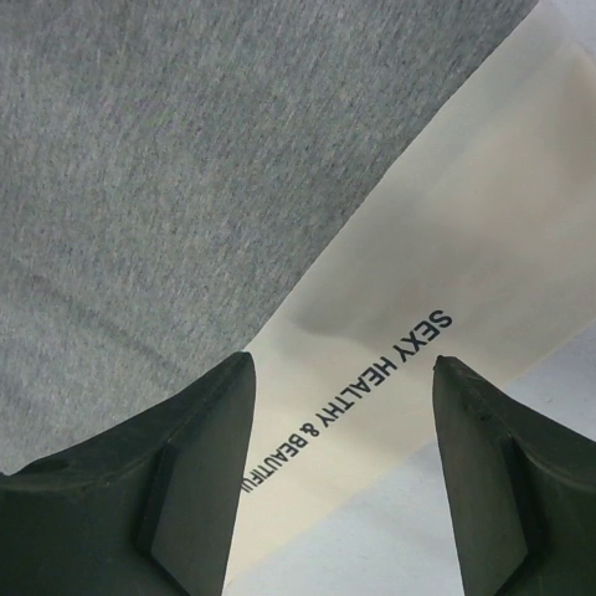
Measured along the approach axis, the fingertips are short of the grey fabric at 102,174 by 0.047 m.
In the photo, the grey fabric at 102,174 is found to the left of the gripper.
